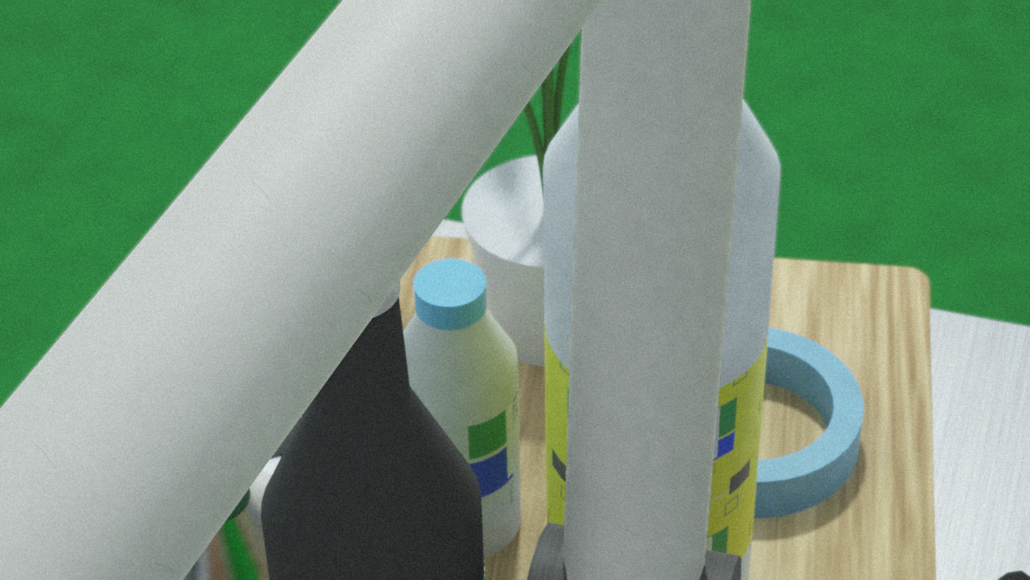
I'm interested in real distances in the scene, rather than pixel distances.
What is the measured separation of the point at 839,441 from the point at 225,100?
153.9cm

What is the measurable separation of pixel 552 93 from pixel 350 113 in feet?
1.804

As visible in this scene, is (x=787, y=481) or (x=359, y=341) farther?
(x=787, y=481)

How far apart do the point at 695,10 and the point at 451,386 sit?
33.8 cm

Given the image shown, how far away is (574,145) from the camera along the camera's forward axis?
2.671ft

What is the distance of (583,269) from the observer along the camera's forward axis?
0.687 metres

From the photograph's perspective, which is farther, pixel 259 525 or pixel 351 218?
pixel 259 525

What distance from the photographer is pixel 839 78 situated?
2.469 m

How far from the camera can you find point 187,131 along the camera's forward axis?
2417mm

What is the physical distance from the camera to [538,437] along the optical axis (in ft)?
3.465

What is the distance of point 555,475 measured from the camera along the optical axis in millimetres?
917

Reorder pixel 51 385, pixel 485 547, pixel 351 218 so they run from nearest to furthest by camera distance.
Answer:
pixel 51 385, pixel 351 218, pixel 485 547

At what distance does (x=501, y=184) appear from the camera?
1.079m

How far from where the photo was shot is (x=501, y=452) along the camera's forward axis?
964mm

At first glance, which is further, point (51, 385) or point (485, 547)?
point (485, 547)

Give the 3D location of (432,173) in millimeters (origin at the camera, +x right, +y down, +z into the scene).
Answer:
(-18, -25, 481)

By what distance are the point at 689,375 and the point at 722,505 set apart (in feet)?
0.715

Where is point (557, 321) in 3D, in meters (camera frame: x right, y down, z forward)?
(0.016, 0.012, 0.858)

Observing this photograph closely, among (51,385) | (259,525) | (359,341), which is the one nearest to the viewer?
(51,385)

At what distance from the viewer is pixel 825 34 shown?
253.2cm

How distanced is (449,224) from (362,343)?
0.475 m

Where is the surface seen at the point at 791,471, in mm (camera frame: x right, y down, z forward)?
(123, 81, 1004)

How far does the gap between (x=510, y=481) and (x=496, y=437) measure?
0.035 meters
